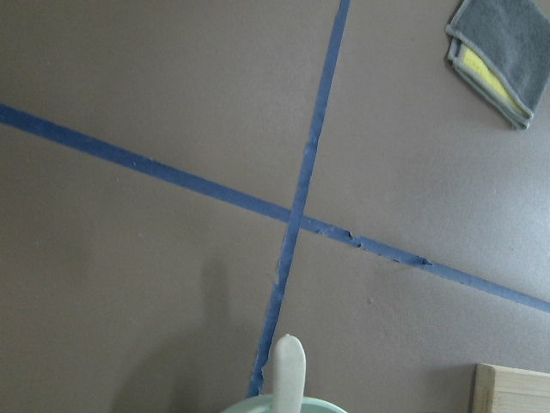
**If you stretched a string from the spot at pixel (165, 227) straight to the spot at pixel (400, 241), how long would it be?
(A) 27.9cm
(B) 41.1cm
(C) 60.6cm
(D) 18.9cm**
(D) 18.9cm

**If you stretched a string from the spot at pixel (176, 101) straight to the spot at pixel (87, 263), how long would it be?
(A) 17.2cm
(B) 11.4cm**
(B) 11.4cm

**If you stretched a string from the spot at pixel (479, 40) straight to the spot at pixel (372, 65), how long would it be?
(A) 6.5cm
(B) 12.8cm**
(B) 12.8cm

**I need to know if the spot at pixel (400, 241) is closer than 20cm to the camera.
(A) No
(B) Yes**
(A) No

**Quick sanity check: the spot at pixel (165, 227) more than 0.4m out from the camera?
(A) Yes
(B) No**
(B) No

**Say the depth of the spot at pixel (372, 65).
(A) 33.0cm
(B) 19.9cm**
(A) 33.0cm

